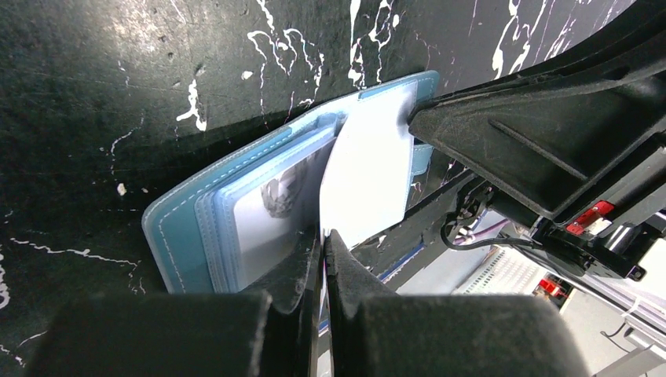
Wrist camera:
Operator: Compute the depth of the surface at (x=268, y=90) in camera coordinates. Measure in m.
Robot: I'd say 0.115 meters.
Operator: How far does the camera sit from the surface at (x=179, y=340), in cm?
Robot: I'd say 3.1 centimeters.
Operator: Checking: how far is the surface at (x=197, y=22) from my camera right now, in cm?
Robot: 8.8 centimeters from the camera.
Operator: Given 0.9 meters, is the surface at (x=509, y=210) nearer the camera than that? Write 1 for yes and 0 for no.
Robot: 1
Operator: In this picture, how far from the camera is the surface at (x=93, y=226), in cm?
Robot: Approximately 9.8 centimeters.
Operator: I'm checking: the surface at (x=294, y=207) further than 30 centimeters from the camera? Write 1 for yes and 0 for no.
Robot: 0
